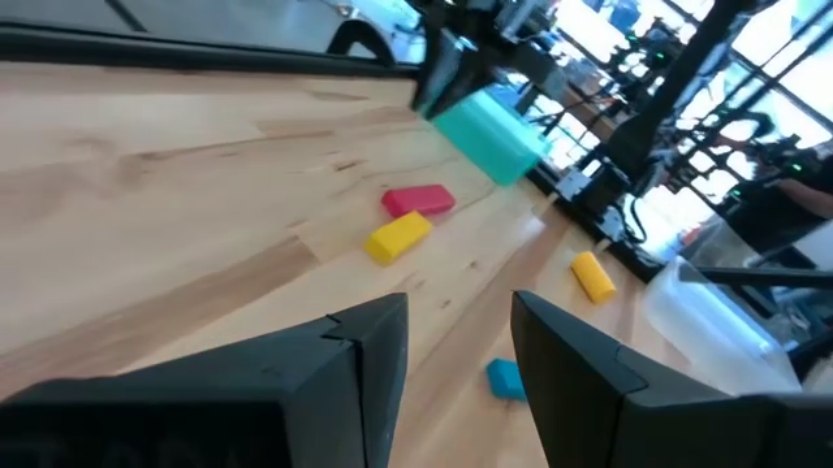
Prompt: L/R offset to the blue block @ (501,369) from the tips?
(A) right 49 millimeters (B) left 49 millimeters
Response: A

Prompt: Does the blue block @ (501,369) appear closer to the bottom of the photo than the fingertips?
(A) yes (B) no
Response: A

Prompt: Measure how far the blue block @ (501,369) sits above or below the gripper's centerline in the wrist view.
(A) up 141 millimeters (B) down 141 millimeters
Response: B

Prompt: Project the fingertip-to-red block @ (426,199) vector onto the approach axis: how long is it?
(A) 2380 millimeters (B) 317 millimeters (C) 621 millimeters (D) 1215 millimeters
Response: B

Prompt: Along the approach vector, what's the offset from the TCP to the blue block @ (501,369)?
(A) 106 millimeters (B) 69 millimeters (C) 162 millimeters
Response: C

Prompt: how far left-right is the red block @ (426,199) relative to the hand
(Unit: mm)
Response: Left 6 millimeters.

